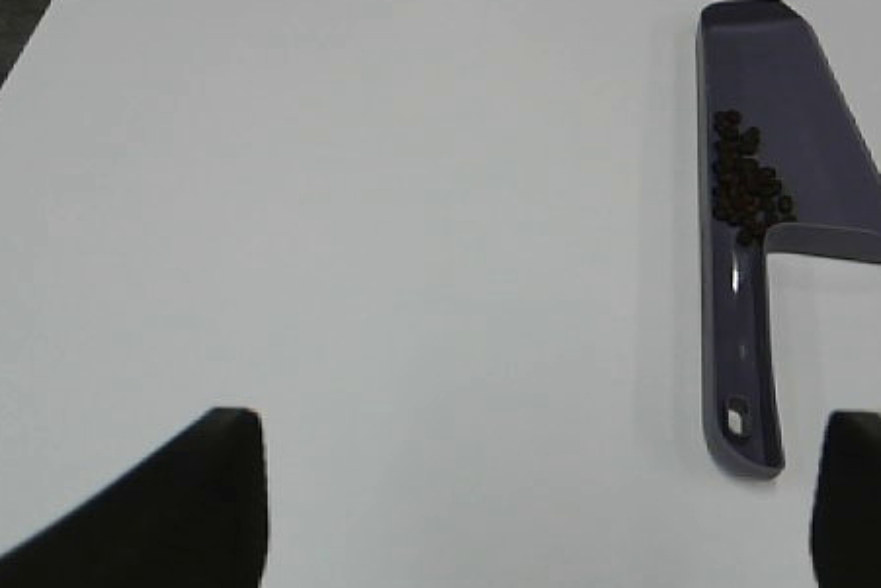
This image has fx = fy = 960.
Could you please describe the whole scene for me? A dark purplish-grey dustpan lies on a plain white surface at the right side of the view, with a small pile of dark brown pieces that look like coffee beans inside it. The black fingers of a gripper show at the lower left and lower right edges. The rest of the white surface is empty.
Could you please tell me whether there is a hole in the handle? Yes, there is a hole near the end of the handle.
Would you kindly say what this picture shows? It shows a dark dustpan holding a cluster of brown, bean-like pieces on a white surface, with black gripper fingers at the lower edges.
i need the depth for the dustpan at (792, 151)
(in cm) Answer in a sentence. From the look of it, the dustpan at (792, 151) is 53.4 centimeters from the camera.
